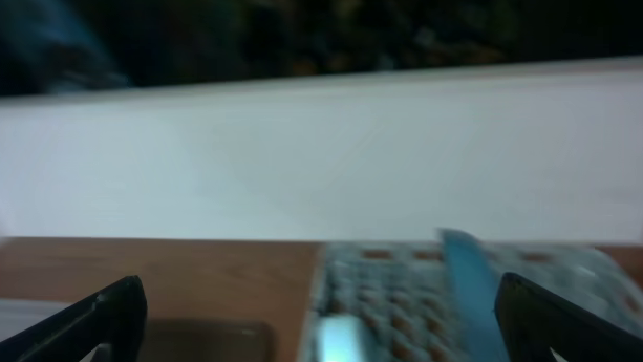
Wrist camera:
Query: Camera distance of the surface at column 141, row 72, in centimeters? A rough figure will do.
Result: Its depth is about 72 cm.
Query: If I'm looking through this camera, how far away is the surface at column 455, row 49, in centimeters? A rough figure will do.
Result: Roughly 62 cm from the viewpoint.
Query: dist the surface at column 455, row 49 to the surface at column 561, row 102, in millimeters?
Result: My estimate is 214 mm.
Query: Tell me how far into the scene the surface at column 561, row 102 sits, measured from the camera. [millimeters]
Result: It's about 611 mm away.
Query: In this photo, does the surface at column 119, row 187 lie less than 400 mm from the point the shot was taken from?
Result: Nope.
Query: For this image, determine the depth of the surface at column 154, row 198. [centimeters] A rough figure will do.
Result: Somewhere near 83 cm.
